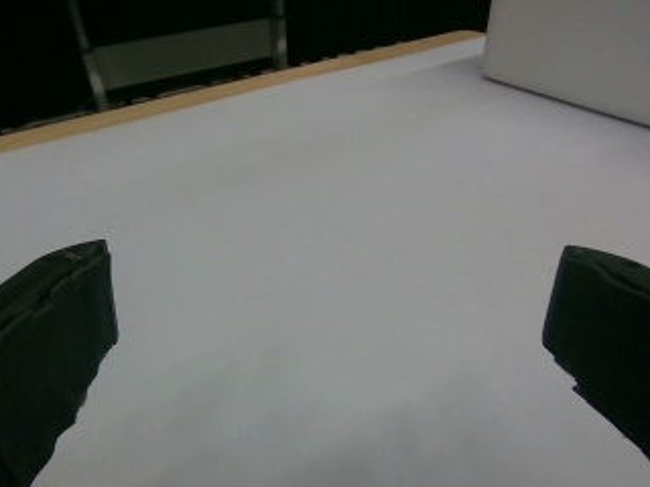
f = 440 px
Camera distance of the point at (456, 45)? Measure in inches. 23.0in
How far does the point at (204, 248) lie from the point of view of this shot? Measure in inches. 9.9in
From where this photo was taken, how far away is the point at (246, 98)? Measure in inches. 17.4in
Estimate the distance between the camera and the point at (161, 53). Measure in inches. 63.3in
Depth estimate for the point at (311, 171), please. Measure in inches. 12.7in
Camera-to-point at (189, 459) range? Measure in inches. 6.1in
